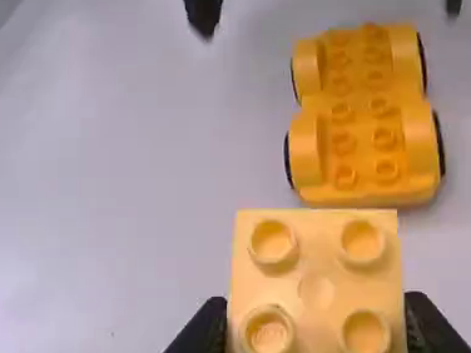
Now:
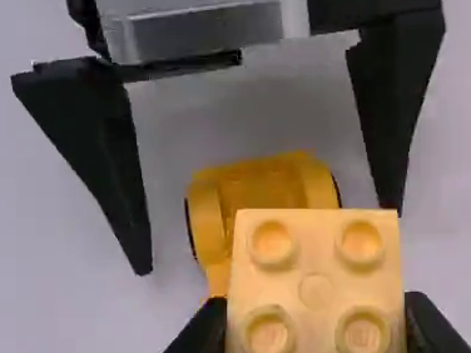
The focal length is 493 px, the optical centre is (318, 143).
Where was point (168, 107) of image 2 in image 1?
[300, 13]
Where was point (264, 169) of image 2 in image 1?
[365, 31]
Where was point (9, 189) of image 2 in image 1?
[178, 66]
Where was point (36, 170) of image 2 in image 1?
[198, 55]
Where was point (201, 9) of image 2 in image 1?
moved
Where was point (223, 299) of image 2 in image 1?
on the gripper
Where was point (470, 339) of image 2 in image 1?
out of view
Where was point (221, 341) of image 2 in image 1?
on the gripper
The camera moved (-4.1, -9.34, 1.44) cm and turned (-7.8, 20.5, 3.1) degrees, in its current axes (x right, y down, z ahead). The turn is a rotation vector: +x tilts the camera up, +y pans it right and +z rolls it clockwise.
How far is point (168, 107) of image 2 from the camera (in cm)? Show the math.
In image 1: (300, 13)
Lens distortion: small
Without the rotation = (300, 13) rotated by (7.8, -20.5, -3.1) degrees = (96, -71)
Shift in y = -71 - 107 = -178 px
Pixels from centre = -71 - 143 = -214 px
Depth = (focal length · move down - pixels from centre · move ahead) / shift = (493 · (-9.34) - (-214) · 1.44) / (-178) = (-4604.62 - (-308.16)) / (-178) = -4296.46 / (-178) = 24.1 cm
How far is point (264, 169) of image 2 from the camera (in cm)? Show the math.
In image 1: (365, 31)
Lens distortion: small
Without the rotation = (365, 31) rotated by (7.8, -20.5, -3.1) degrees = (175, -46)
Shift in y = -46 - 169 = -215 px
Pixels from centre = -46 - 143 = -189 px
Depth = (focal length · move down - pixels from centre · move ahead) / shift = (493 · (-9.34) - (-189) · 1.44) / (-215) = (-4604.62 - (-272.16)) / (-215) = -4332.46 / (-215) = 20.2 cm
